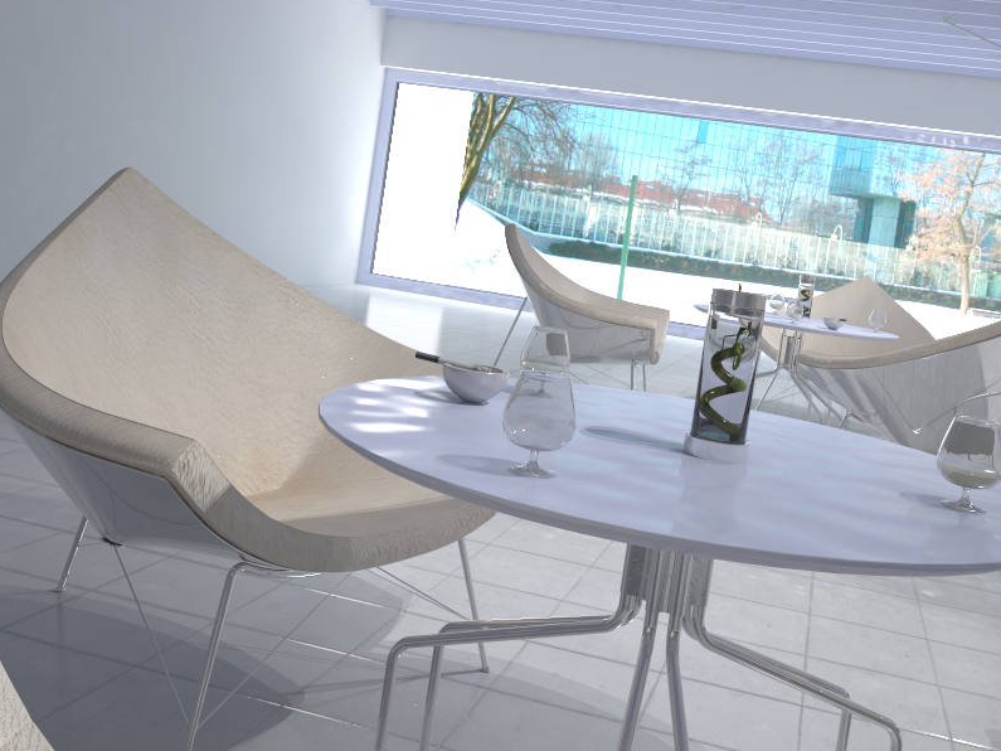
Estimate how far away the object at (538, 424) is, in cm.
102.6
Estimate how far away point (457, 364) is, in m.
1.374
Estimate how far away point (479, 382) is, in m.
1.347
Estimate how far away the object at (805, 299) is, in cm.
455.4
